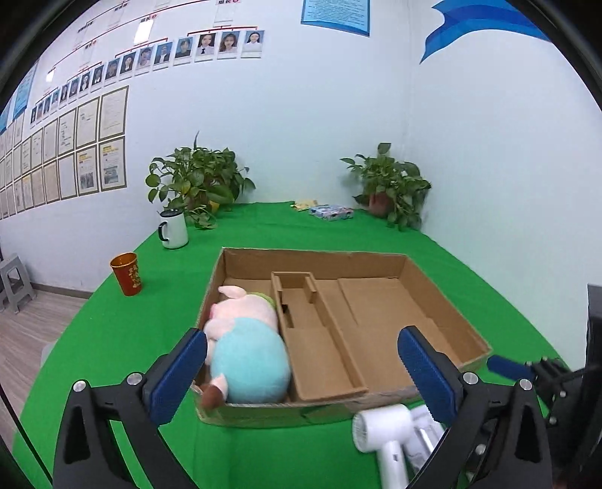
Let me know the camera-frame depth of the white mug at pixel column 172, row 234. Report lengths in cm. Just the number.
65.1
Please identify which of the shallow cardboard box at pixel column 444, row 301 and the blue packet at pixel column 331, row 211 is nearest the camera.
shallow cardboard box
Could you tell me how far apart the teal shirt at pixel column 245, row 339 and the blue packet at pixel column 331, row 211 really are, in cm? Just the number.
87.8
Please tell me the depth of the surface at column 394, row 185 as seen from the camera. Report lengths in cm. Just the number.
100.8
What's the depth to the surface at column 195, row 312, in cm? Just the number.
41.6
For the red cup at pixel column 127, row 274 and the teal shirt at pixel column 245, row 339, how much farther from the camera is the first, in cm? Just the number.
16.9
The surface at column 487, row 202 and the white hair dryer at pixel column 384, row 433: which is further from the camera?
surface at column 487, row 202
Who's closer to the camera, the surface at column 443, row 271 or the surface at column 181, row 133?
surface at column 443, row 271
